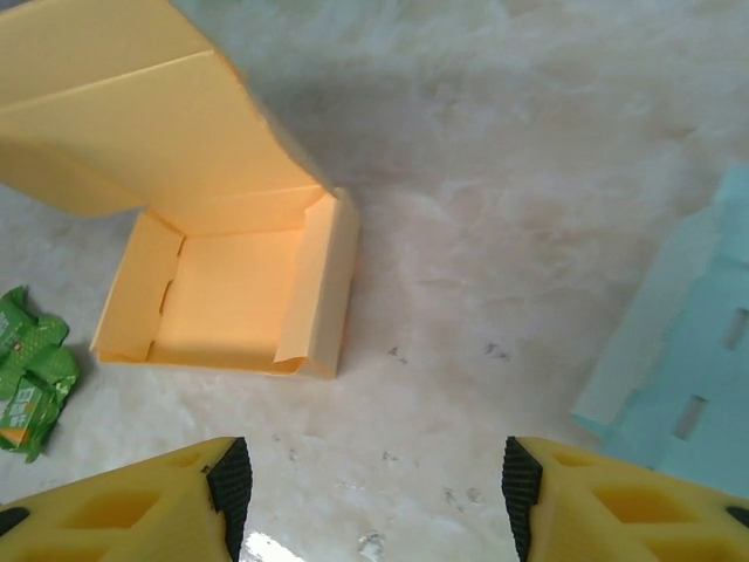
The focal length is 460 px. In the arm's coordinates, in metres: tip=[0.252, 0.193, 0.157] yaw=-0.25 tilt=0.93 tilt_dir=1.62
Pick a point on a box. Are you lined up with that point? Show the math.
Box: pixel (235, 292)
Spot straight below the gripper: (488, 478)
Error right in the image ~ -0.156 m
Error up in the image ~ 0.118 m
Image right, in the arm's axes = (cos(yaw), sin(yaw)) = (cos(-0.25), sin(-0.25)) = (0.969, -0.247)
Image up, in the arm's axes = (-sin(yaw), cos(yaw)) = (0.247, 0.969)
Move = error right * image right + error up * image up = -0.156 * (0.969, -0.247) + 0.118 * (0.247, 0.969) = (-0.122, 0.153) m
New position = tip + move = (0.252, 0.193) + (-0.122, 0.153) = (0.130, 0.346) m
Distance to move = sqrt((-0.122)**2 + 0.153**2) = 0.196 m
Lined up (within 0.02 m)? 0.196 >= 0.02, so no
